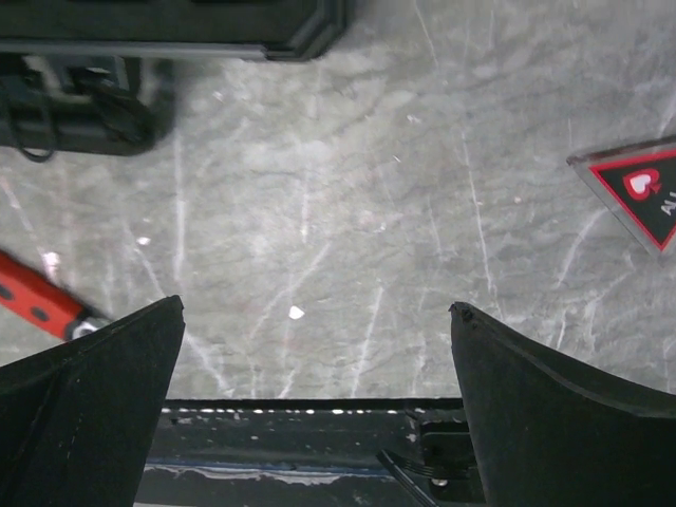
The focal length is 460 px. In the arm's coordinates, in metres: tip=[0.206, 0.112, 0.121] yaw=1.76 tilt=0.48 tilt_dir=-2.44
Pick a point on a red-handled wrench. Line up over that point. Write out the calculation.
Red-handled wrench: at (18, 287)
Going straight down, the gripper lands at: (371, 199)
Offset right in the image: about -0.239 m
Offset up in the image: about -0.076 m
Image right, in the arm's axes = (cos(yaw), sin(yaw)) = (cos(1.76), sin(1.76)) = (-0.188, 0.982)
Image up, in the arm's axes = (-sin(yaw), cos(yaw)) = (-0.982, -0.188)
Move = offset right * image right + offset up * image up = -0.239 * (-0.188, 0.982) + (-0.076) * (-0.982, -0.188) = (0.120, -0.220) m
Target = tip + move = (0.206, 0.112) + (0.120, -0.220) = (0.326, -0.108) m
Length of the move = sqrt(0.120^2 + (-0.220)^2) = 0.251 m
Lined up already (within 0.02 m)? 0.251 >= 0.02, so no
